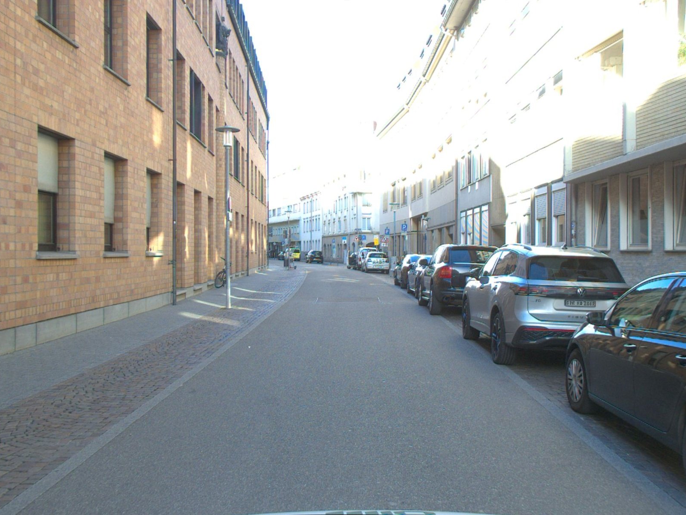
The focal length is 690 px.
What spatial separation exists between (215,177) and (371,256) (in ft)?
77.5

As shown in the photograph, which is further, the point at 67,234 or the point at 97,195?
the point at 97,195

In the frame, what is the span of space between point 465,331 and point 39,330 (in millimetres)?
7505

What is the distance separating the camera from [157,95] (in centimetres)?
1893

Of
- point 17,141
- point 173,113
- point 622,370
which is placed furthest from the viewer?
point 173,113

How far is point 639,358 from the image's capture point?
220 inches

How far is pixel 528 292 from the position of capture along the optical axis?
910cm

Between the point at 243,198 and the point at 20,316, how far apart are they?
99.0ft

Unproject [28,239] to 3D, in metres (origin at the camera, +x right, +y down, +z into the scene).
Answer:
(-5.04, -0.28, 11.08)

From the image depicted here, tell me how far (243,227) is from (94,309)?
2768cm

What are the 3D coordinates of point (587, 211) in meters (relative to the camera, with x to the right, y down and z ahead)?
(5.62, -1.00, 15.91)

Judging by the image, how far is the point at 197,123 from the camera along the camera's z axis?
982 inches

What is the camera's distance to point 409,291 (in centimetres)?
2532

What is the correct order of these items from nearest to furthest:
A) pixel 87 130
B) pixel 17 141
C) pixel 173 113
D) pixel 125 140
pixel 17 141
pixel 87 130
pixel 125 140
pixel 173 113

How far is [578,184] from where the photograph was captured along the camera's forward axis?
54.1ft

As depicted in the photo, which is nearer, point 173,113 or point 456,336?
point 456,336

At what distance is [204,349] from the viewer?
10914 mm

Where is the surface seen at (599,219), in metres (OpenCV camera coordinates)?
(5.78, -0.81, 15.60)

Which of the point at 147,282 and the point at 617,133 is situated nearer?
the point at 617,133

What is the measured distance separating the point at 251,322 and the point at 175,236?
606 cm

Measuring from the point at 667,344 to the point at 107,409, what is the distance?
517cm

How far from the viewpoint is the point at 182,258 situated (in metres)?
22.0

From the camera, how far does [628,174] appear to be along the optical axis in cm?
1412
